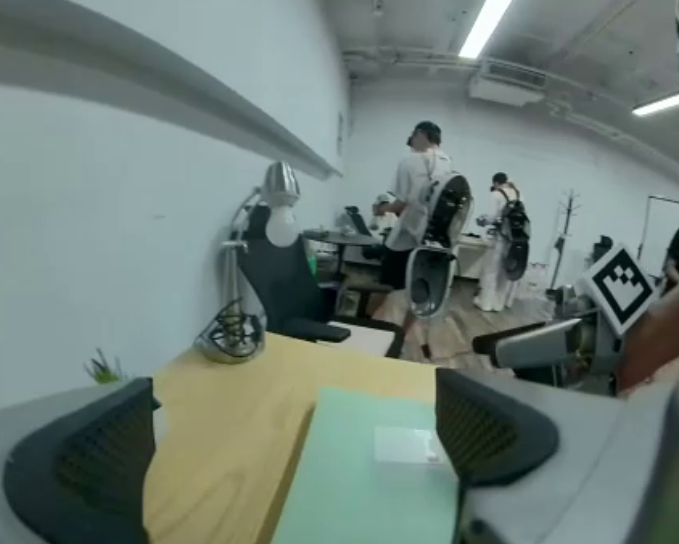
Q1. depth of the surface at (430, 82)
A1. About 315.1 cm.

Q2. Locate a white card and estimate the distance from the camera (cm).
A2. (409, 448), 28.0 cm

